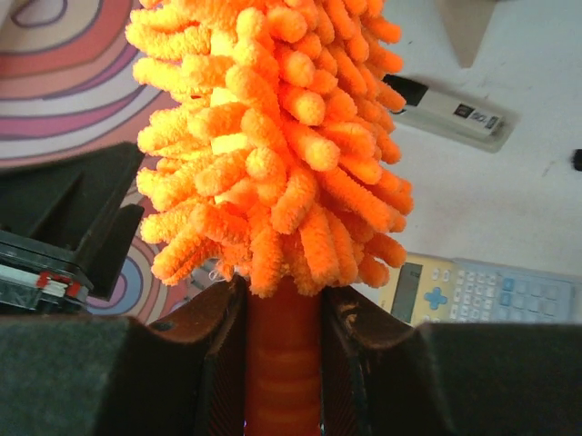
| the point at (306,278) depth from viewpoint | 0.100 meters |
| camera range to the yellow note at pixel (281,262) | not in this picture |
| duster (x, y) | (273,136) |
